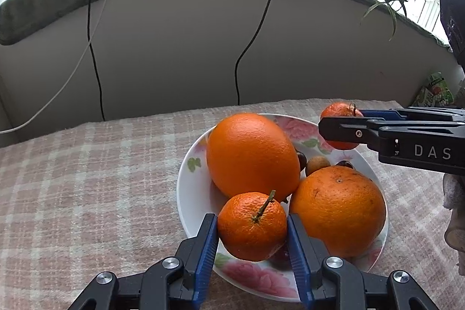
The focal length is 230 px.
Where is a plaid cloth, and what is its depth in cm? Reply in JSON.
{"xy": [72, 193], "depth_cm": 16.4}
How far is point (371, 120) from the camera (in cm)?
13.3
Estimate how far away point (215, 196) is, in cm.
17.4
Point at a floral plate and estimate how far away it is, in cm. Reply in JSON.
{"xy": [183, 182], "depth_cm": 16.1}
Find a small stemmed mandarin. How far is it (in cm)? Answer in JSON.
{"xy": [246, 238], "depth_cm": 10.2}
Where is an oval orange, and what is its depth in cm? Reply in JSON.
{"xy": [253, 156], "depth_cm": 14.5}
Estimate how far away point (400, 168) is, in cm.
26.7
